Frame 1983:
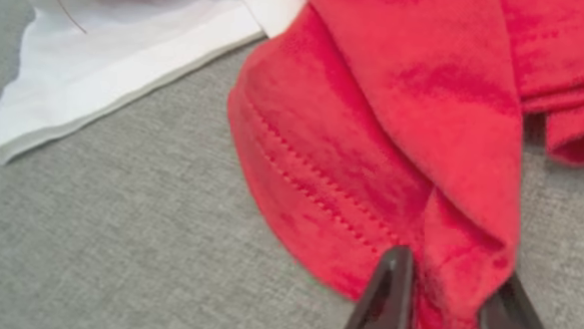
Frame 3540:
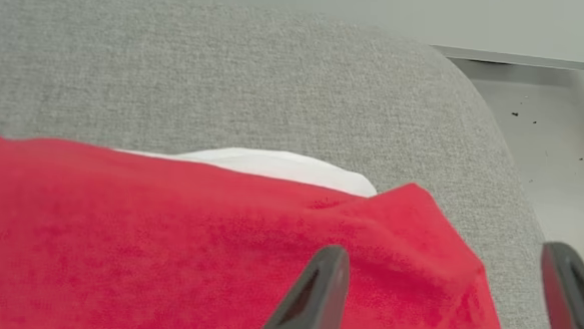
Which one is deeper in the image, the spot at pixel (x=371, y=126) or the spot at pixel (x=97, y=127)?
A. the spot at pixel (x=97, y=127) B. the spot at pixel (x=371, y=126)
B
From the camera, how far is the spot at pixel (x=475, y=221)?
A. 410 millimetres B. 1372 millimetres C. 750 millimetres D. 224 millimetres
D
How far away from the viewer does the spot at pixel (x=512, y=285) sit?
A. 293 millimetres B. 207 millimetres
B
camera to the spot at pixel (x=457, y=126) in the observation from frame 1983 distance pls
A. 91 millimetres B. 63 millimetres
A
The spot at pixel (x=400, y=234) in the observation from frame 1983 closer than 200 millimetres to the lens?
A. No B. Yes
B
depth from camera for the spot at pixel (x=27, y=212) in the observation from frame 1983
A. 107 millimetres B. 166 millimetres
B
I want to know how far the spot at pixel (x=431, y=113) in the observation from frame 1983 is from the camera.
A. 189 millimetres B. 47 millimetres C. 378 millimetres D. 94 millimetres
D
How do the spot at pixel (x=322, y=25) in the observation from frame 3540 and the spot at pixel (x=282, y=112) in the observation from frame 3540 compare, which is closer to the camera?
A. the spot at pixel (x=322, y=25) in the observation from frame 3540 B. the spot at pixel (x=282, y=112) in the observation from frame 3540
B
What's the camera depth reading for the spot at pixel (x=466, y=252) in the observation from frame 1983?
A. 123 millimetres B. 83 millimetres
B
